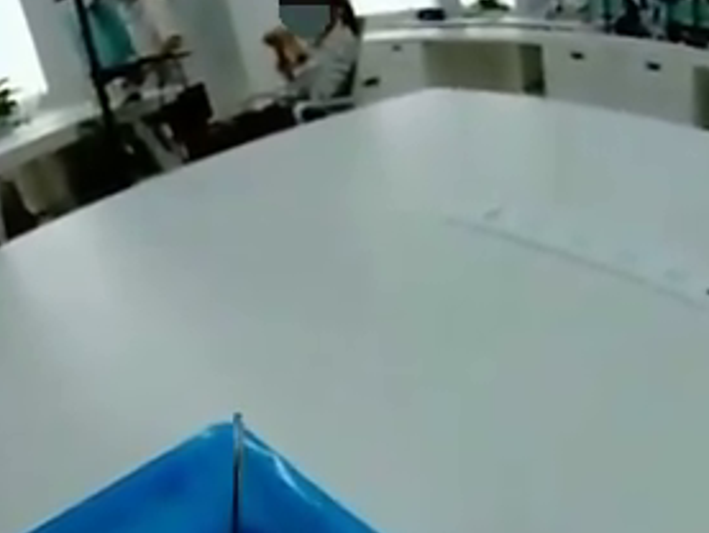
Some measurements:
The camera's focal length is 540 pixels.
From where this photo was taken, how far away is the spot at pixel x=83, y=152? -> The camera is 2296mm from the spot at pixel x=83, y=152.
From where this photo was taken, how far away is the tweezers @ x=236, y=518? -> The camera is 182mm from the tweezers @ x=236, y=518.
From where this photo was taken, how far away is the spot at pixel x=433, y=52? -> The camera is 2978mm from the spot at pixel x=433, y=52.
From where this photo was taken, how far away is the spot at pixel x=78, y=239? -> The camera is 549mm from the spot at pixel x=78, y=239.
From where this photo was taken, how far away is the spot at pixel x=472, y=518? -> The camera is 199mm from the spot at pixel x=472, y=518.
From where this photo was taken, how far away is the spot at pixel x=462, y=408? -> The camera is 258mm from the spot at pixel x=462, y=408.
